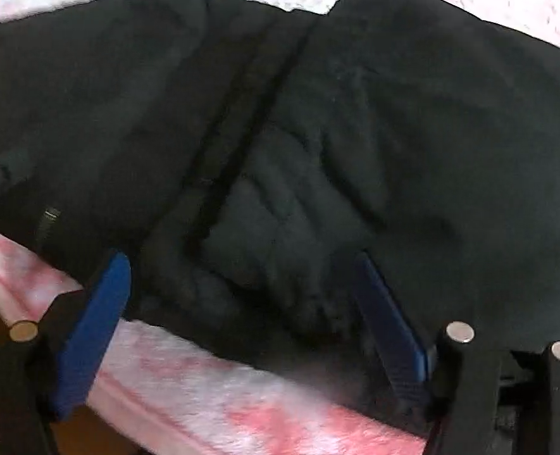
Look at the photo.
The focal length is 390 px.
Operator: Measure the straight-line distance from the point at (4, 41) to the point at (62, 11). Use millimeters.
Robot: 90 mm.
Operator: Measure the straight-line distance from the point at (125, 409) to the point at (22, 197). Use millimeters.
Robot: 175 mm.
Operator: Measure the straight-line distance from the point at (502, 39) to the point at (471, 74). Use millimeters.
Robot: 48 mm.
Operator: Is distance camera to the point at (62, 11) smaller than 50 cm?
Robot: Yes.
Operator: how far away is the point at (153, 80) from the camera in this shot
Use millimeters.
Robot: 262 mm.
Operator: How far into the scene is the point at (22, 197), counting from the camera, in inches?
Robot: 9.9 in.
